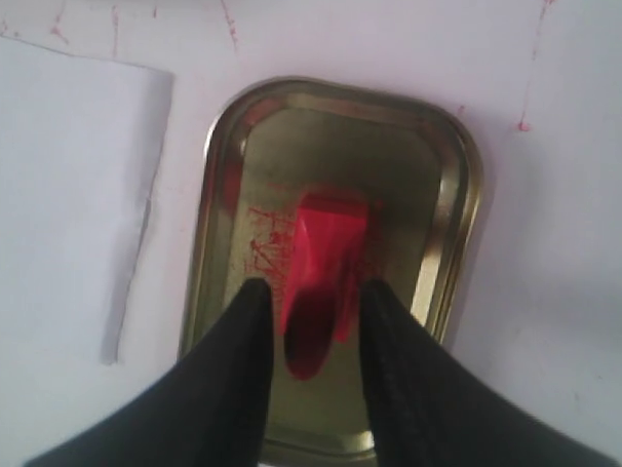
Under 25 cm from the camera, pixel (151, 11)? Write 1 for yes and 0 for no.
1
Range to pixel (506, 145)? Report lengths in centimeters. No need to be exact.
16 cm.
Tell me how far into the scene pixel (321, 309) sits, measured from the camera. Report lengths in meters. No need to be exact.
0.14 m.
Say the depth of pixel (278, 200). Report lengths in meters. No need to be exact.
0.17 m.
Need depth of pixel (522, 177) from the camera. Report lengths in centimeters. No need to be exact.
16 cm.
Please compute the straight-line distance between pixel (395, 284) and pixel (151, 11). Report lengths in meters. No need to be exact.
0.12 m.
